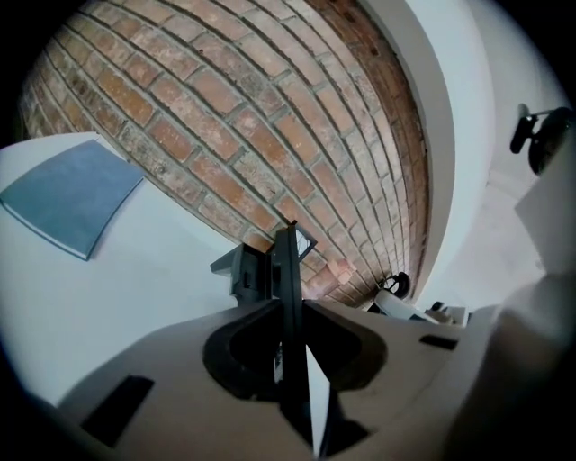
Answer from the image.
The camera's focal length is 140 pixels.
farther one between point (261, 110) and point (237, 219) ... point (237, 219)
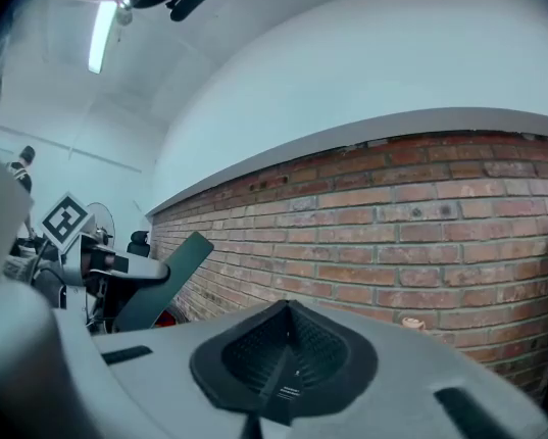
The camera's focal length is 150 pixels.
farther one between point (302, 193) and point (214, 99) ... point (214, 99)
